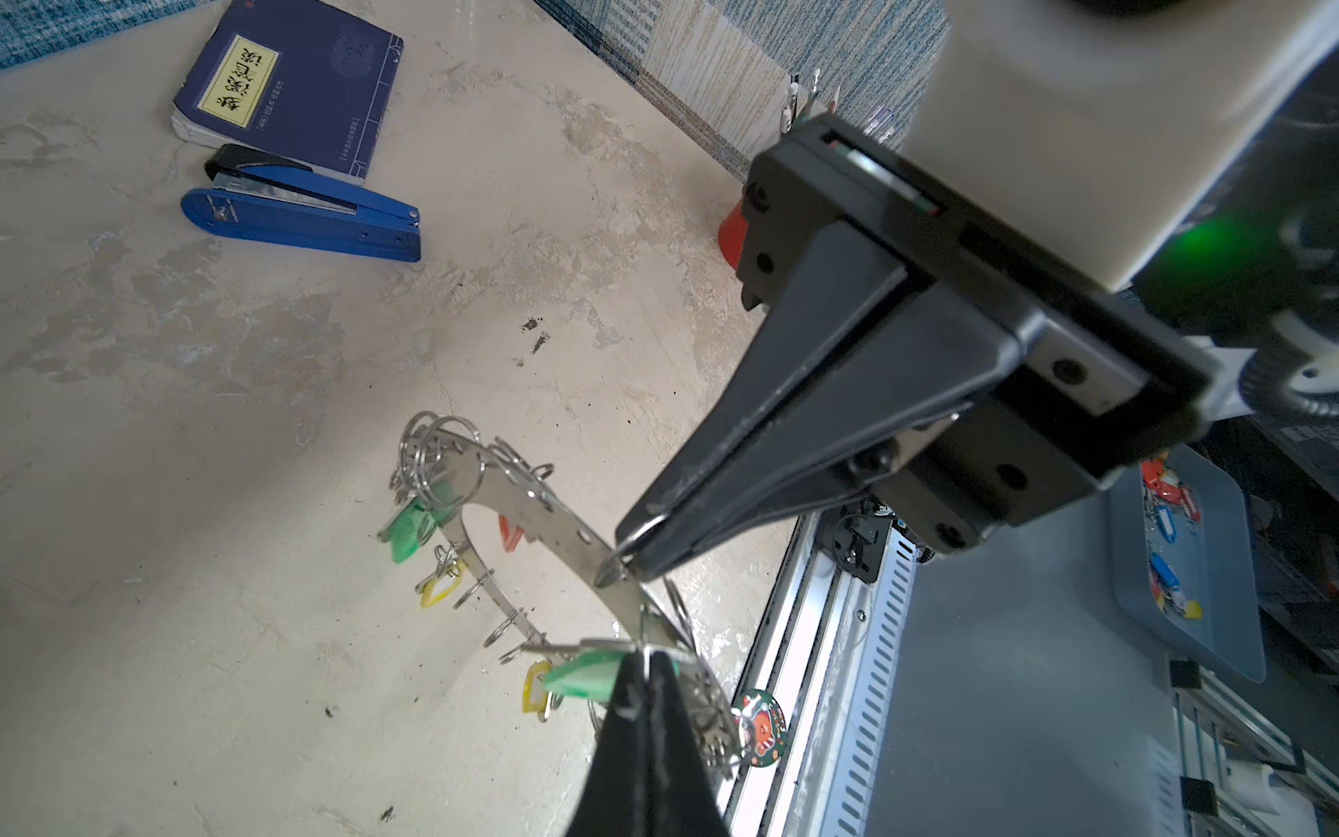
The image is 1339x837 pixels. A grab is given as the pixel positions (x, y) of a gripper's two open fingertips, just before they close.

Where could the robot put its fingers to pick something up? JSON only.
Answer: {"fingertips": [[297, 257], [323, 170]]}

